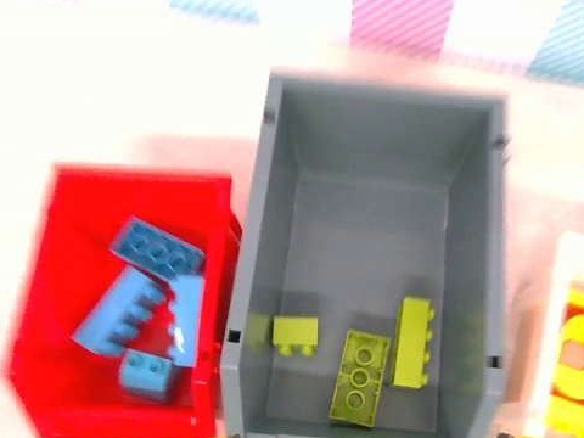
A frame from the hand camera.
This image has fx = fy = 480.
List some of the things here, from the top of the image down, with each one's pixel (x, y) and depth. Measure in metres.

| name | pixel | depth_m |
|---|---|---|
| blue toy brick | [140, 243] | 0.362 |
| blue toy brick | [187, 290] | 0.326 |
| blue toy brick | [130, 301] | 0.340 |
| yellow toy brick | [288, 332] | 0.340 |
| yellow toy brick | [413, 333] | 0.344 |
| blue toy brick | [141, 374] | 0.331 |
| green toy brick | [357, 393] | 0.342 |

